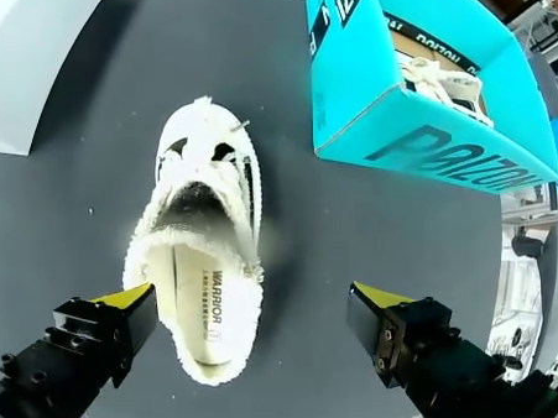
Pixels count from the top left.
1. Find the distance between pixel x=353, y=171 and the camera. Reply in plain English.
The photo places pixel x=353, y=171 at a depth of 29.7 centimeters.
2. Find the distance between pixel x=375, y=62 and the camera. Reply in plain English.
The photo places pixel x=375, y=62 at a depth of 15.8 centimeters.
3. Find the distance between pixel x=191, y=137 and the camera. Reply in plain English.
The photo places pixel x=191, y=137 at a depth of 19.4 centimeters.
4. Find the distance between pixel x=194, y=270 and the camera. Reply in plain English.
The photo places pixel x=194, y=270 at a depth of 22.5 centimeters.
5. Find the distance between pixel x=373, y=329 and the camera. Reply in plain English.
The photo places pixel x=373, y=329 at a depth of 8.7 centimeters.
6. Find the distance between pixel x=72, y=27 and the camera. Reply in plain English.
The photo places pixel x=72, y=27 at a depth of 20.8 centimeters.
